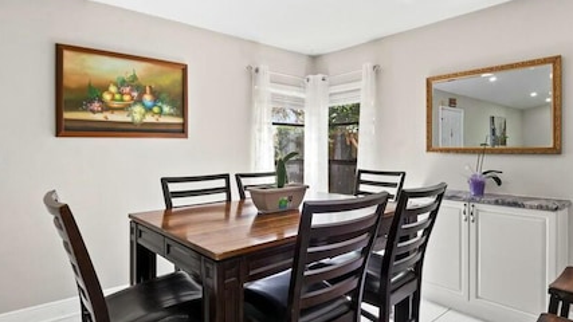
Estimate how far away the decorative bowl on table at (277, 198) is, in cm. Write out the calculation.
Edge pixels: (248, 190), (308, 187)
Actual span ~ 34.7 cm
Apparent span = sqrt((308 - 248)**2 + (190 - 187)**2) = 60 px
Focal length ~ 360 px
Distance = focal length * actual span / apparent span = 360 * 34.7 / 60 = 208.2 cm
